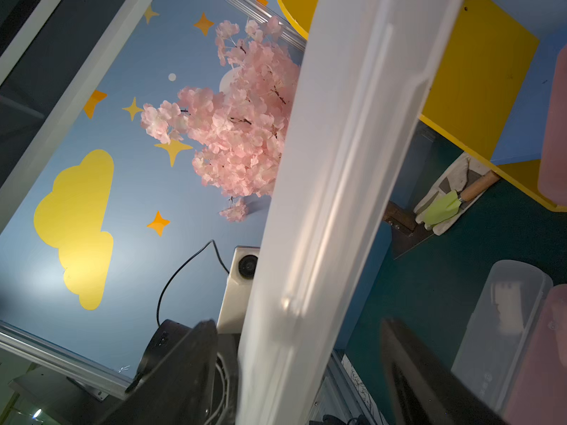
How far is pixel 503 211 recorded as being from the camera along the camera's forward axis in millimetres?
433

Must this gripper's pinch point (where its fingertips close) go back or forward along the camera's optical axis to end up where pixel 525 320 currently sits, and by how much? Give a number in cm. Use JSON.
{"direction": "forward", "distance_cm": 22.7}

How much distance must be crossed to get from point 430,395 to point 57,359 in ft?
2.850

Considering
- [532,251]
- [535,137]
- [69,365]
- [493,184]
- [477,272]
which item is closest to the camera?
[535,137]

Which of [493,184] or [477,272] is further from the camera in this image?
[493,184]

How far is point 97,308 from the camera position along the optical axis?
662 mm

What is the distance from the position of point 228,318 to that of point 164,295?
57.1 centimetres

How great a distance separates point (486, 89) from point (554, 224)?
22.2cm

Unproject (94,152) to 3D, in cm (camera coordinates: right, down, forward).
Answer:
(-51.3, -15.3, 66.1)

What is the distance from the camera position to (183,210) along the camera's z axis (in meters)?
0.692

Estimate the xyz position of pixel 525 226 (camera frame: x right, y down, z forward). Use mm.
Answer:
(408, 21, 386)

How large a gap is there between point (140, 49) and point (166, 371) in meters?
0.862

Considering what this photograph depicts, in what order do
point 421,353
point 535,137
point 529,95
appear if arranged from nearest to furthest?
point 421,353
point 535,137
point 529,95

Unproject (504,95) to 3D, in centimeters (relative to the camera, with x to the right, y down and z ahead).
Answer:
(32.2, -15.9, 32.6)

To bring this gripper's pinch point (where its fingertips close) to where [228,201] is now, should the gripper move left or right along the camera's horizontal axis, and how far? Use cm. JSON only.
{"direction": "left", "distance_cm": 17.1}

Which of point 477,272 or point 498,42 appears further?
point 477,272

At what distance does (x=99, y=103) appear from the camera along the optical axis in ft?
2.177

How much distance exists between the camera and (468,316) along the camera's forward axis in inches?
16.25

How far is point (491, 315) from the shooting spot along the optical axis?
14.31 inches

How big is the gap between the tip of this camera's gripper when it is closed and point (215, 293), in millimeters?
663

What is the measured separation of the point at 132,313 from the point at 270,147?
1.890ft

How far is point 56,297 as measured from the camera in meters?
0.648

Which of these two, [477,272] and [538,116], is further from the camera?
[477,272]

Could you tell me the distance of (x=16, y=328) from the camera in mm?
638

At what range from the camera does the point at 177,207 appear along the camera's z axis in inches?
27.16

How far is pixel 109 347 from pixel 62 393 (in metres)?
0.118

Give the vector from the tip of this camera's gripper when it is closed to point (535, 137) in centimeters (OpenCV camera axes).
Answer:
(30.9, -13.3, 18.5)
